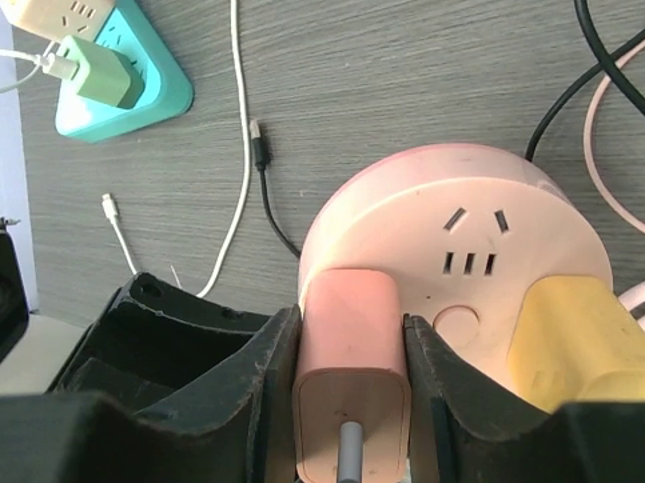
The pink plug seen at (353, 384) from the round pink socket seen at (470, 231), distance, in centimetres? Leave out the unit.
Answer: 5.6
Pixel (490, 231) from the yellow plug seen at (590, 344), distance, in centimetres? Leave out the unit.
Answer: 4.0
Pixel (484, 226) from pixel (620, 294), distance, in centimetres? Leave out the unit.
Answer: 11.8
Pixel (246, 402) from pixel (436, 207), distance, in centimetres? Leave out the unit.
Answer: 8.0
Pixel (346, 306) from pixel (38, 356), distance, in centimetres? Leave out the unit.
Answer: 11.9
Compare the depth of the pink plug seen at (353, 384) and the round pink socket seen at (470, 231); which is closer to the camera?
Answer: pink plug
In this picture, how far from the camera is the yellow plug seen at (590, 344), in centimetres? Leave out the unit.
Answer: 12.2
Estimate how far from the lens pixel (484, 226) is. Report lengths in centimetres. Leave out the unit.
Answer: 14.2
